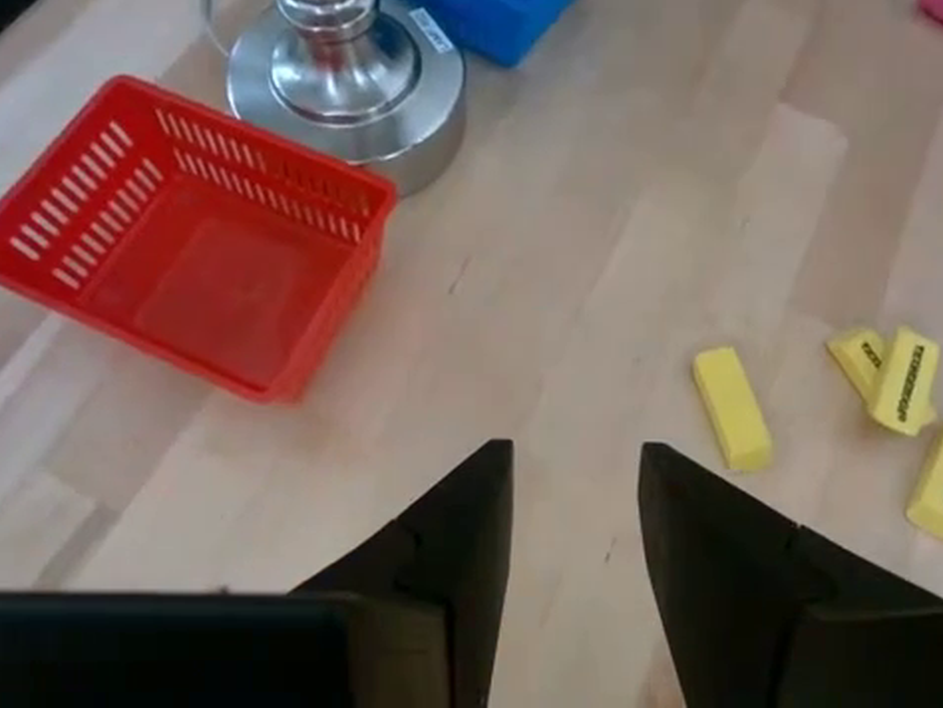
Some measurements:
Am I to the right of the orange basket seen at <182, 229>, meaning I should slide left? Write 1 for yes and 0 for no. 1
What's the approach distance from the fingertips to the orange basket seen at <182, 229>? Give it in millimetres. 241mm
